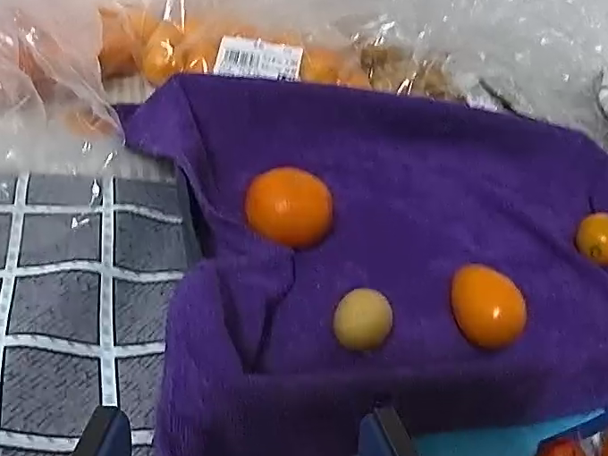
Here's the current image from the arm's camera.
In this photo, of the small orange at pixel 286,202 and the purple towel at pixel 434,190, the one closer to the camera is the small orange.
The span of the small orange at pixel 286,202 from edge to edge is 4cm.
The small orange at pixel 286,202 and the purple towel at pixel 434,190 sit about 13cm from each other.
